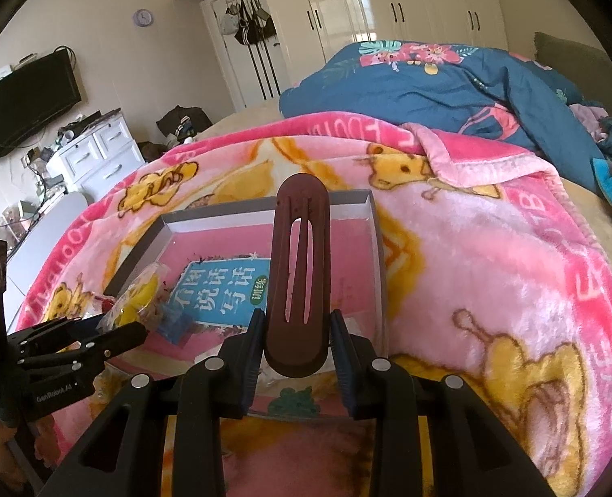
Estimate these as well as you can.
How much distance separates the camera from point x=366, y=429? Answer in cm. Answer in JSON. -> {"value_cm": 13.0}
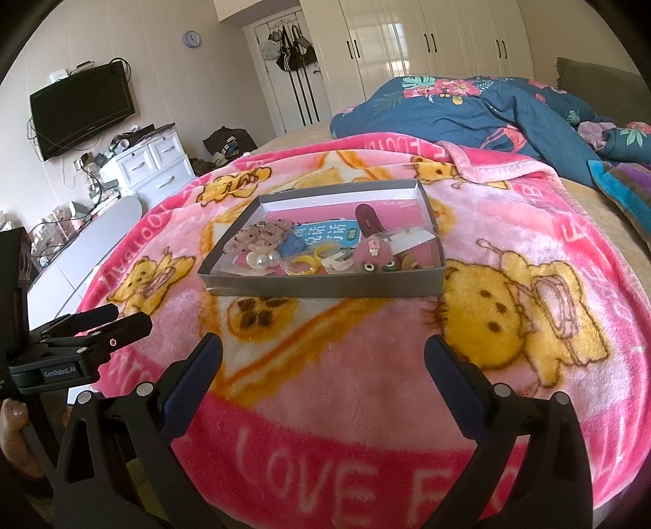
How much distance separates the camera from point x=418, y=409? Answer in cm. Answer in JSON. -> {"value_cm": 15.7}
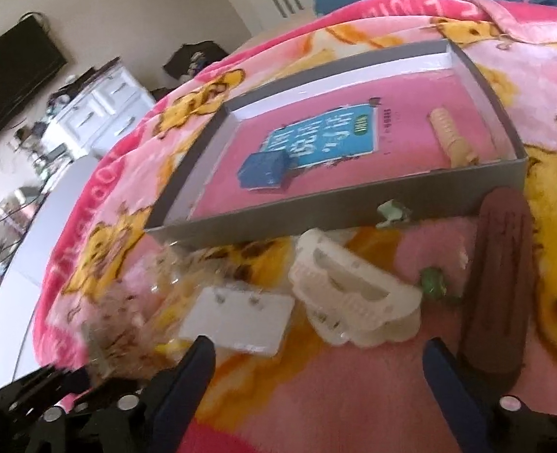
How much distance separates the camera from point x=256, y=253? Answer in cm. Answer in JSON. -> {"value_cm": 21.4}
